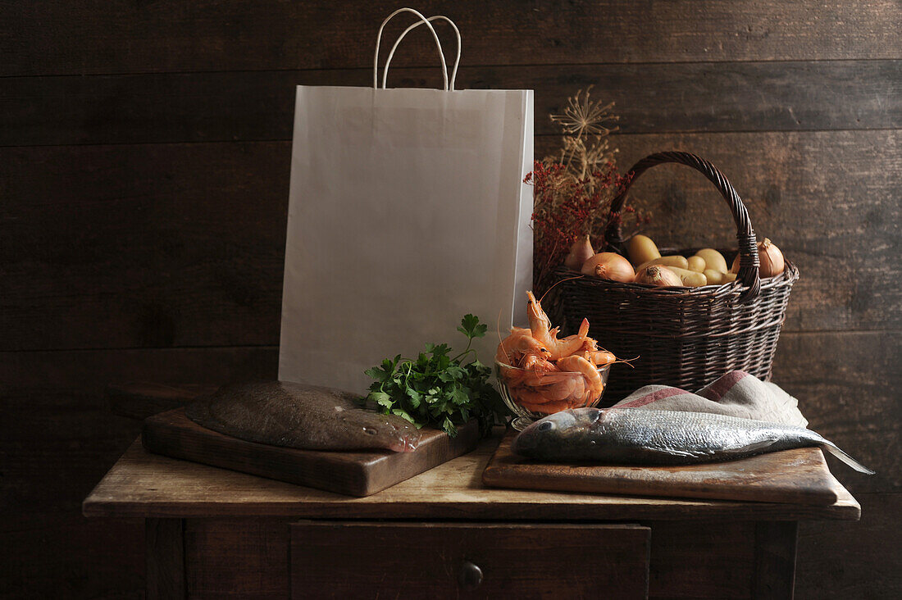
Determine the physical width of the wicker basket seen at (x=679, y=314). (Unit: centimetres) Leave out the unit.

31.6

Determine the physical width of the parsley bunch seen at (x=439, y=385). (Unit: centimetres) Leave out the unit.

14.4

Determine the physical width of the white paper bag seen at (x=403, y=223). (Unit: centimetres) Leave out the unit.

34.8

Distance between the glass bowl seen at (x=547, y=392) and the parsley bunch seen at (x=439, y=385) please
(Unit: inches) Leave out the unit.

5.2

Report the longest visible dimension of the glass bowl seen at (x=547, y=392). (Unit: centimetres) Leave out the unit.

13.0

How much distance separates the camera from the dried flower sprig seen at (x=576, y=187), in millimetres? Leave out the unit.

1458

